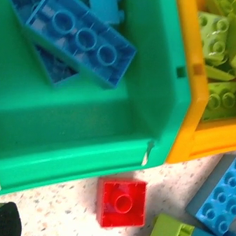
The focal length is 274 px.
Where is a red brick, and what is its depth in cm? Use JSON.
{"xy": [122, 202], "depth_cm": 19.4}
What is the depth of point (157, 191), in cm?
22.5
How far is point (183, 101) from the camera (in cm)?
15.0
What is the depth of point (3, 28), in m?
0.19
